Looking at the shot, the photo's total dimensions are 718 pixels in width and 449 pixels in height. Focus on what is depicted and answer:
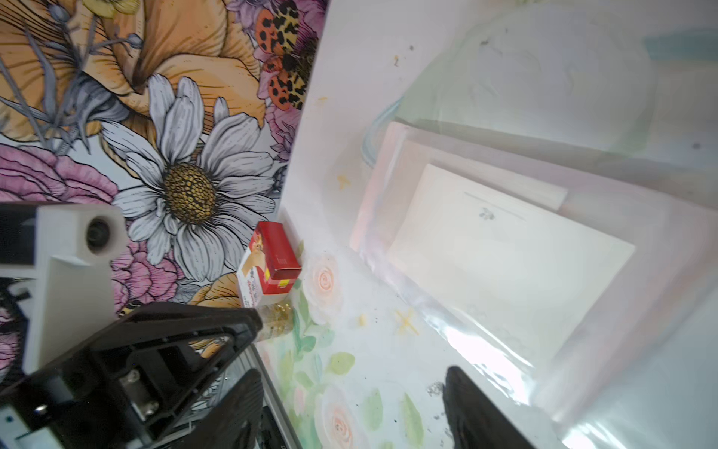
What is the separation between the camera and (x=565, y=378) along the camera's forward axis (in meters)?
0.160

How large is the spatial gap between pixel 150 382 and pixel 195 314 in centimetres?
4.3

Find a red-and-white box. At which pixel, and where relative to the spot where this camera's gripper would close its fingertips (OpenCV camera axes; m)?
(274, 264), offset (-0.118, -0.009, 0.284)

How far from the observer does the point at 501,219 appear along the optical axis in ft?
0.619

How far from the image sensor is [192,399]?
0.164 metres

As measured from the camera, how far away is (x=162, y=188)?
41.2 centimetres

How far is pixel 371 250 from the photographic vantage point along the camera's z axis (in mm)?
293

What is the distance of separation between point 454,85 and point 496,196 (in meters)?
0.111

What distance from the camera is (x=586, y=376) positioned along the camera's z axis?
0.154 metres

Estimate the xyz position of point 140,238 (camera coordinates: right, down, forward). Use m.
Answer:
(-0.355, 0.005, 0.421)

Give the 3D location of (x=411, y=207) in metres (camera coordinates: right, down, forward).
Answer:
(0.059, -0.025, 0.250)

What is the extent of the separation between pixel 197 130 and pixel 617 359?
0.535 meters

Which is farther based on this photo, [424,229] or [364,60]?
[364,60]

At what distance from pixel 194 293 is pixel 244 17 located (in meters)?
0.472

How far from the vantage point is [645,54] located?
15.0 cm

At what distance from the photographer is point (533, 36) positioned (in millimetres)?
190

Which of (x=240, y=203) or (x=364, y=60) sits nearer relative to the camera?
(x=364, y=60)

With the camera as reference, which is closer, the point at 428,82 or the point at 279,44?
the point at 428,82
